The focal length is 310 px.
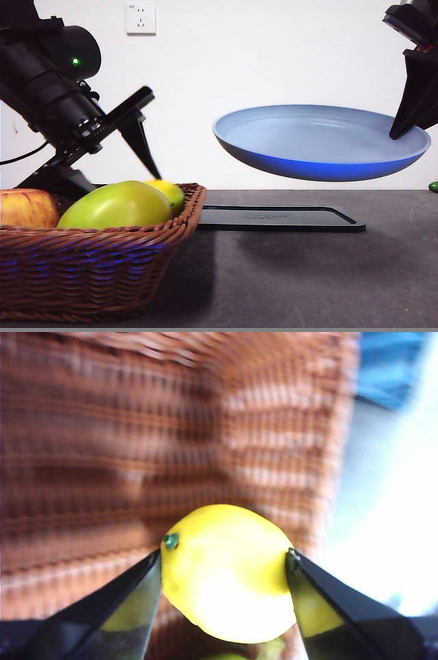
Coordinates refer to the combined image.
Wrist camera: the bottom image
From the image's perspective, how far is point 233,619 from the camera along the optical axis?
11.6 cm

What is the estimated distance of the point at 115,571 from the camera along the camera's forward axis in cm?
15.1

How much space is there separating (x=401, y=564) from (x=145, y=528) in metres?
0.450

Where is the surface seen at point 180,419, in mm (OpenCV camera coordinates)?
(-23, -40, 160)

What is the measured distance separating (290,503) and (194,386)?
7.9 cm

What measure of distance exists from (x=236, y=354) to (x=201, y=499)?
0.079m

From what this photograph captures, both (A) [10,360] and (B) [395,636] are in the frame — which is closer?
(B) [395,636]

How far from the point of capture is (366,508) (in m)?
0.348

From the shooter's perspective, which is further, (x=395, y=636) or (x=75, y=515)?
(x=75, y=515)

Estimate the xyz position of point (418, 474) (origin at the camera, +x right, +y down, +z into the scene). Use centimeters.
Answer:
(26.5, -3.0, 42.8)

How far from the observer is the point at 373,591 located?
1.393 feet

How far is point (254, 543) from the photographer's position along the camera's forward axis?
12.3 cm

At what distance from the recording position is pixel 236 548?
12.1cm

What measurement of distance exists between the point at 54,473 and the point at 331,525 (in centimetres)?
25.1

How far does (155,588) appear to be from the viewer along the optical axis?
124 mm

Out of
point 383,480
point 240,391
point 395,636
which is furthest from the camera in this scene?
point 383,480

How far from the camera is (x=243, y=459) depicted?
177mm
